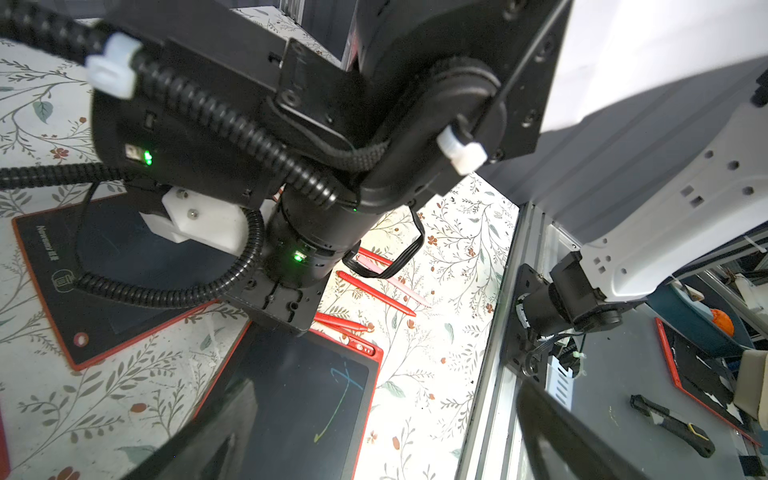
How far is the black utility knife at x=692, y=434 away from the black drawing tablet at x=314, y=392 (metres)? Approximately 0.596 metres
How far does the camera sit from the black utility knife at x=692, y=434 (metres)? Approximately 0.422 metres
